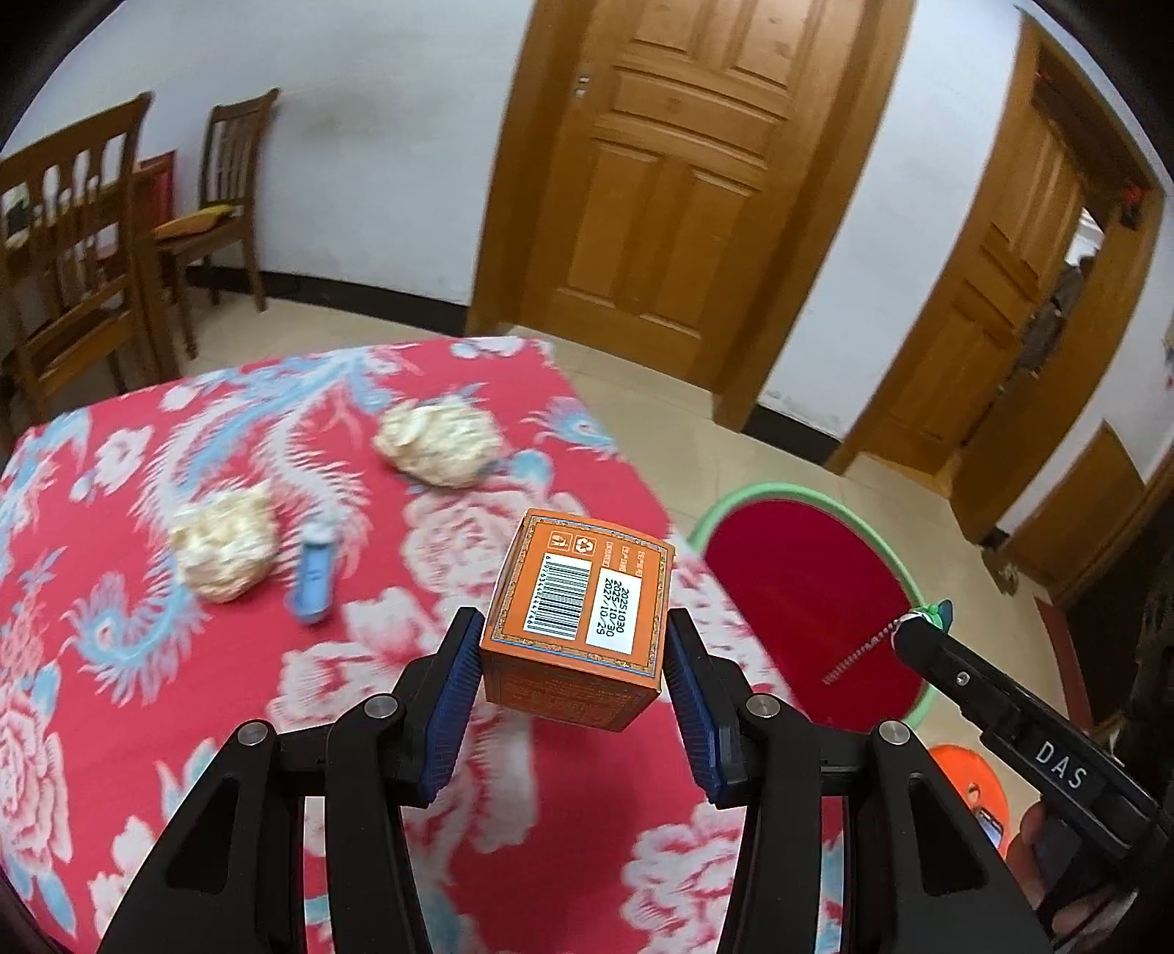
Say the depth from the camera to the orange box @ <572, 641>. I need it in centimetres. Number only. 10.3
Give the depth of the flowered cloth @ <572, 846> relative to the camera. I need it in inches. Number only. 5.9
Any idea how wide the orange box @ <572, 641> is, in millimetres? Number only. 43
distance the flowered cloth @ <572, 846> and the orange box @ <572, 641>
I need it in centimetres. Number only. 12.0
